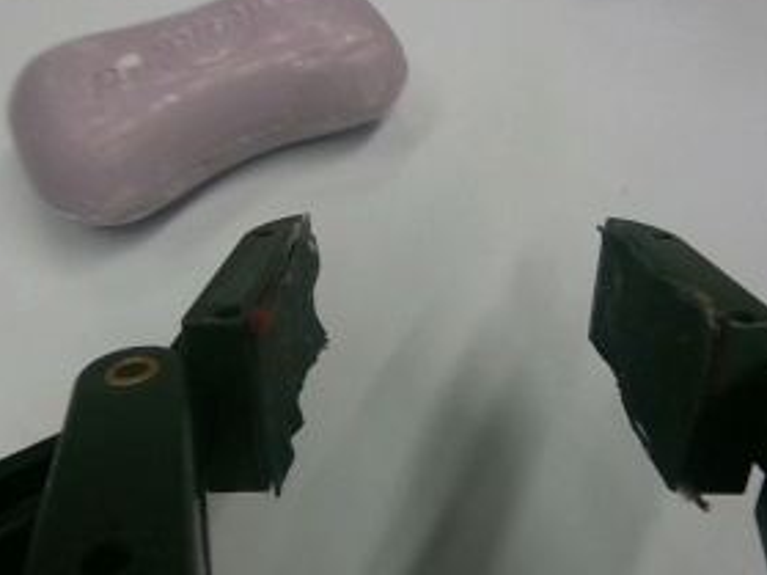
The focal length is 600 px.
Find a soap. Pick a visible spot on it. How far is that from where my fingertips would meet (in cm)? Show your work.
Where the fingertips would meet: at (452, 284), depth: about 11.4 cm
Soap: at (210, 92), depth: about 13.3 cm
Forward = object depth - fingertip depth = 13.3 - 11.4 = 1.9 cm
Right of the fingertips: about -5.2 cm
Down from the fingertips: about -4.2 cm
Distance = sqrt(forward^2 + right^2 + down^2) = sqrt(1.9^2 + (-5.2)^2 + (-4.2)^2) = 6.9 cm
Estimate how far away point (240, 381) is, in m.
0.071
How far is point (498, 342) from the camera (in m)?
0.136
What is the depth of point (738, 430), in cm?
7.2
